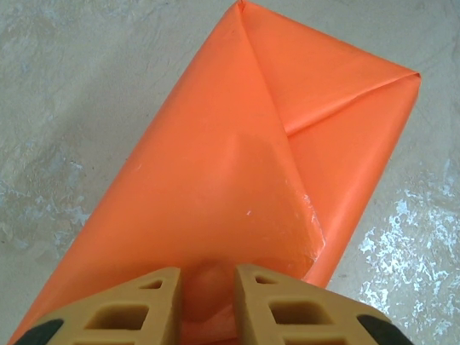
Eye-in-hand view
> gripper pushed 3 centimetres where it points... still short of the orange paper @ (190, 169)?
No.
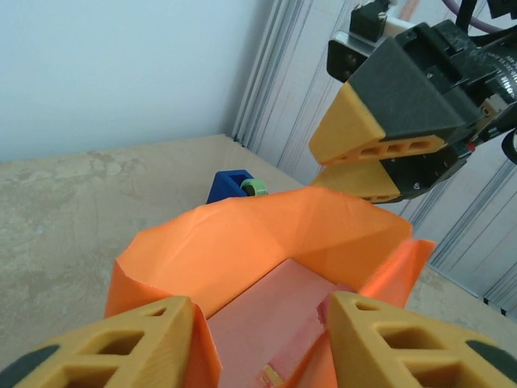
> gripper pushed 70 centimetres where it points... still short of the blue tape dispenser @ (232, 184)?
No.
